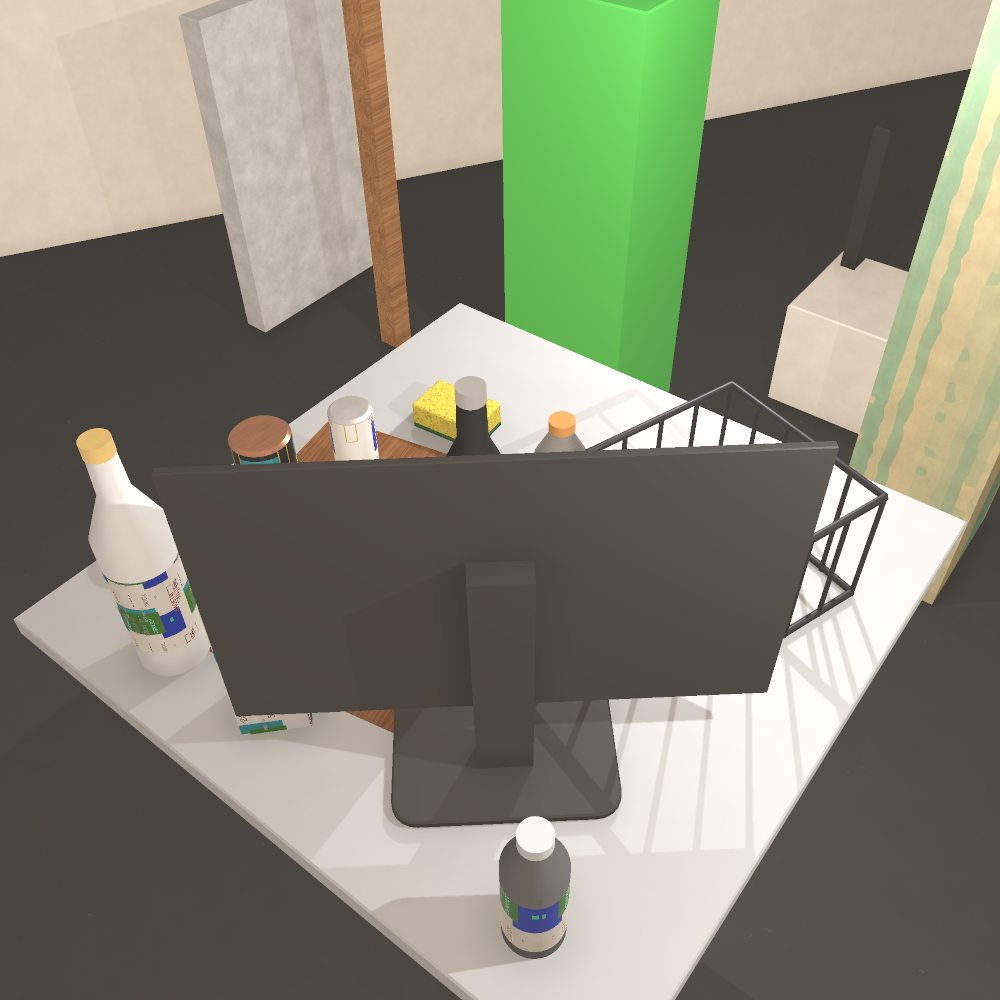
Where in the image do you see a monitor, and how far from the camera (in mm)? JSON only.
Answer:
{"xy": [403, 557], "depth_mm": 801}

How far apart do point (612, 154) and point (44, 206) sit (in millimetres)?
2047

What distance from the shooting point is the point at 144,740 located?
192.4 centimetres

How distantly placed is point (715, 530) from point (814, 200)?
2.925 meters

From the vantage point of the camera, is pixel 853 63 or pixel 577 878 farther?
pixel 853 63

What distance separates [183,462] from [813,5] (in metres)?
2.851

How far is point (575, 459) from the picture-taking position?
735 mm

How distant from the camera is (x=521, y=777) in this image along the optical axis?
0.970 meters

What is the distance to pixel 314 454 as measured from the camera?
1325 millimetres

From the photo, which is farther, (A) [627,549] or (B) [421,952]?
(B) [421,952]

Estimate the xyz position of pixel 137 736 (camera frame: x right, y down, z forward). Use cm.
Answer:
(-69.5, 45.4, 193.1)

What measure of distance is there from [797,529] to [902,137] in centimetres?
344.9

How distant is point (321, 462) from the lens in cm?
73.4

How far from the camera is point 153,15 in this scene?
114.73 inches

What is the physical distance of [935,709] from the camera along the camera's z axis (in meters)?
1.947

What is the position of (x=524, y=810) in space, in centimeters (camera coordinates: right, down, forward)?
(2.3, 29.2, 94.6)

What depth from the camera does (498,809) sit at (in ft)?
3.106

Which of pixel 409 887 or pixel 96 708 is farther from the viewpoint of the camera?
pixel 96 708
